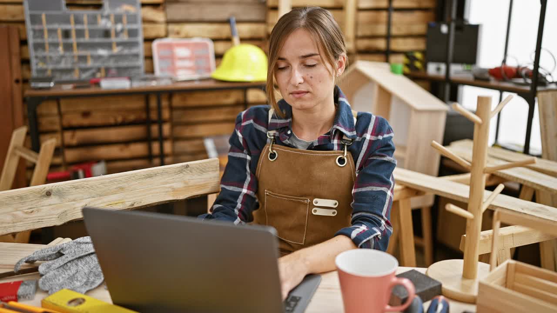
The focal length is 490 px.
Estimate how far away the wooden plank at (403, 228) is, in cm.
219.7
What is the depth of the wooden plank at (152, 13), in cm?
389.6
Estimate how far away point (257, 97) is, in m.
4.336
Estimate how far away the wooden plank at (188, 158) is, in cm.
424.6
